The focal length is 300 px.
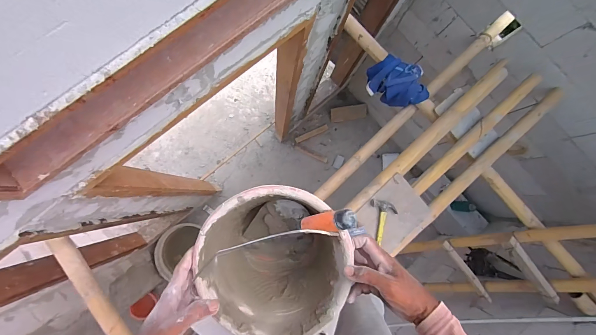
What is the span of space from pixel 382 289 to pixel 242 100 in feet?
8.517

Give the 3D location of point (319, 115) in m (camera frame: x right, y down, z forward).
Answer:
(0.198, -0.485, 2.786)

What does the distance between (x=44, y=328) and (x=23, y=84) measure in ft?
4.757

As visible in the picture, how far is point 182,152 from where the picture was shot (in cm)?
269.9

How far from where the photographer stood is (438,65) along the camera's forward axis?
1767 millimetres

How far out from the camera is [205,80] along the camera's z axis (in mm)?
809

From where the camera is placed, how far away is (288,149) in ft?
9.152

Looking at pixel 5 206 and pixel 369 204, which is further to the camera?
pixel 369 204

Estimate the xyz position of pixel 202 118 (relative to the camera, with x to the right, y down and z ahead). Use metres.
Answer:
(-0.883, -0.454, 2.756)

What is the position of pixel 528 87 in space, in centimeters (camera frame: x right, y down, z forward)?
(96.8, -33.8, 125.6)

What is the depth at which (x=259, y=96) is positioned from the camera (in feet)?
9.252

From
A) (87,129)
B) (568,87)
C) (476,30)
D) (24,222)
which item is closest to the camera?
(87,129)

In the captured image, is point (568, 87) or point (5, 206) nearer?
point (5, 206)

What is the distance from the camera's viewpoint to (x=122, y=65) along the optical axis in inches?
20.67

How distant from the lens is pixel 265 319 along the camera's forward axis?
0.499 metres

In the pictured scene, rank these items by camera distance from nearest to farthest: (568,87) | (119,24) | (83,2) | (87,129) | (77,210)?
(83,2)
(119,24)
(87,129)
(77,210)
(568,87)

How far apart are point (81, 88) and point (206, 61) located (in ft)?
0.880

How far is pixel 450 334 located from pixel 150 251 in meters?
2.597

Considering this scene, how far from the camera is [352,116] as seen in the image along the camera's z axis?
2.747 m

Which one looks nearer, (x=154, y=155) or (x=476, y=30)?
(x=476, y=30)

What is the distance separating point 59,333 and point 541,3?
2504 mm

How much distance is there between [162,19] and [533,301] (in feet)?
6.690

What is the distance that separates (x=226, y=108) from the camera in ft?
9.156
